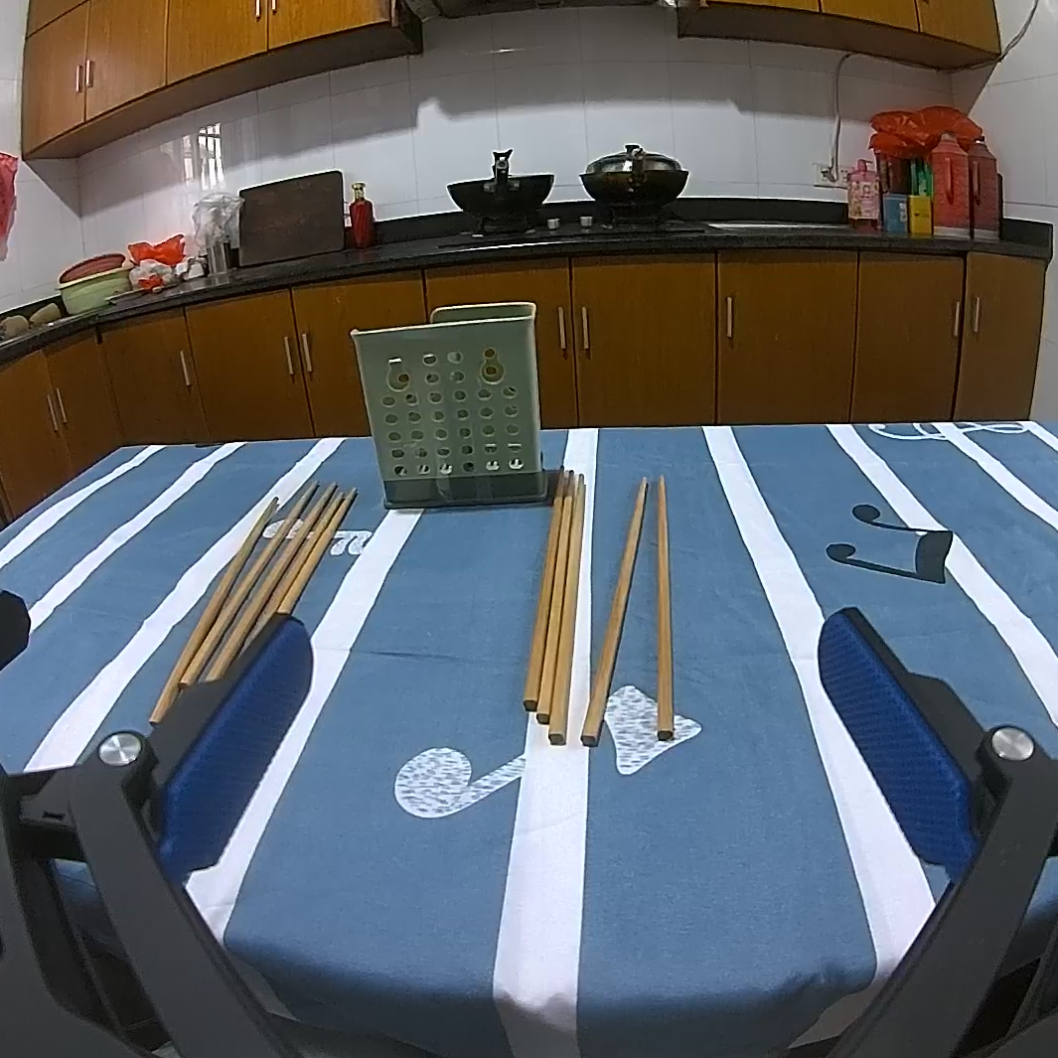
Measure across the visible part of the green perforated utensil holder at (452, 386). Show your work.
Actual span ~ 12.9 cm
Edges: (367, 411), (538, 400)
Span in the image = sqrt((538 - 367)**2 + (411 - 400)**2) = 171 px
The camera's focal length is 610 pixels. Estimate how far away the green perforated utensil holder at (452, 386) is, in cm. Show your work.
Depth = focal length * actual span / span in the image = 610 * 12.9 / 171 = 46.0 cm
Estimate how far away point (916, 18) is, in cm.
136.9
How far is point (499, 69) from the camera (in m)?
1.79
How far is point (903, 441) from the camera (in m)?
0.55
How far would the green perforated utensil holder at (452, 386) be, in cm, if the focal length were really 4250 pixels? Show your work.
Depth = focal length * actual span / span in the image = 4250 * 12.9 / 171 = 320.6 cm
